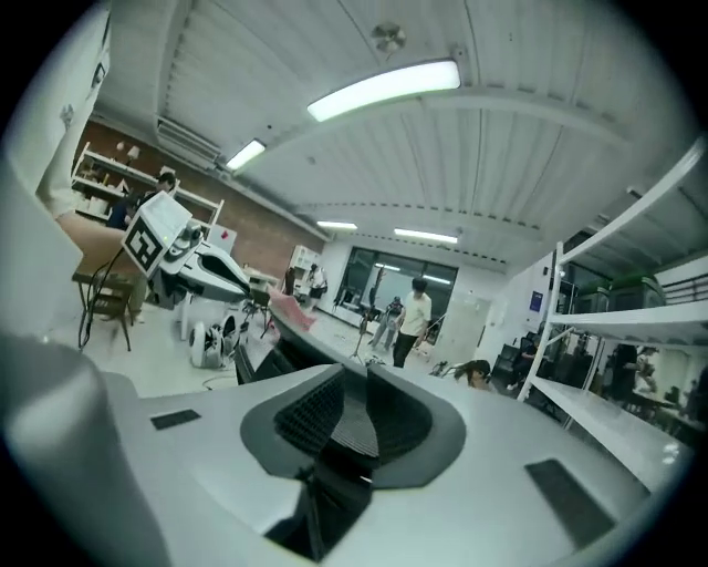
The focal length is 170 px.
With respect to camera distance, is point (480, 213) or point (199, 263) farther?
point (480, 213)

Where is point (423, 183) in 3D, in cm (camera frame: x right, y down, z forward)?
(95.1, -144.0, 205.4)

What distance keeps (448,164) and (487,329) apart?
3.499 m

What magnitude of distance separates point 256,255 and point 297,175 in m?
2.423

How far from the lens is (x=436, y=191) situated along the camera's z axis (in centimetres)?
211.0

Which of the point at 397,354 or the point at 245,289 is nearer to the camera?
the point at 245,289

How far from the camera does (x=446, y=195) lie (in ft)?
6.879

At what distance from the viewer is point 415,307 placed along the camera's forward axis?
2.259 meters

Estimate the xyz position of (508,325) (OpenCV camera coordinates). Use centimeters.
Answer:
(346.0, 89.1, 297.3)

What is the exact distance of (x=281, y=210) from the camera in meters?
4.054

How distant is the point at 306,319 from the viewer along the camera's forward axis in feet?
7.506

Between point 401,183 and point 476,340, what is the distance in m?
3.522

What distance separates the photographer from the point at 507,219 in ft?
6.309

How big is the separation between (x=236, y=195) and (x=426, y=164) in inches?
159.42

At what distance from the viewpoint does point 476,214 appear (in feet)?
7.180

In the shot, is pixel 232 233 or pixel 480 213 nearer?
pixel 480 213

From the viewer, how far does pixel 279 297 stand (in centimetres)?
207.0

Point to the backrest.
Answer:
[295,337]
